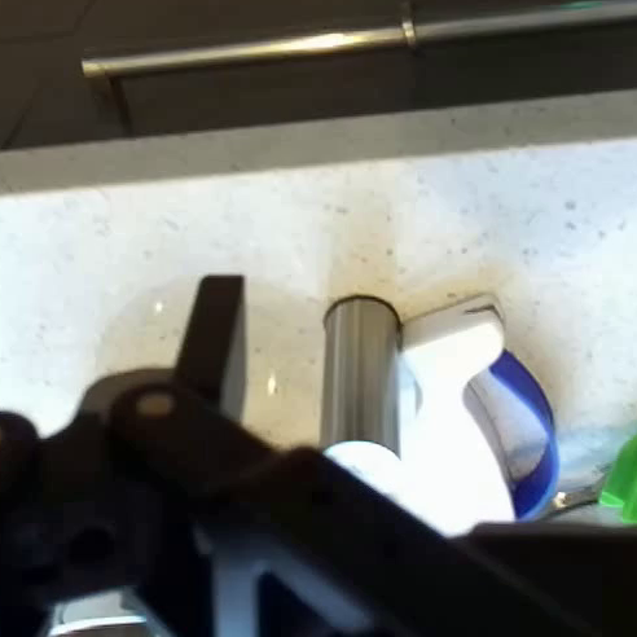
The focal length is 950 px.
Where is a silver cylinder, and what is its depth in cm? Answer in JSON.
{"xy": [360, 320], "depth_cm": 40.2}
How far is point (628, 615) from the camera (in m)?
0.085
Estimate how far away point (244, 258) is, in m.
0.402
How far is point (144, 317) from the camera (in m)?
0.426
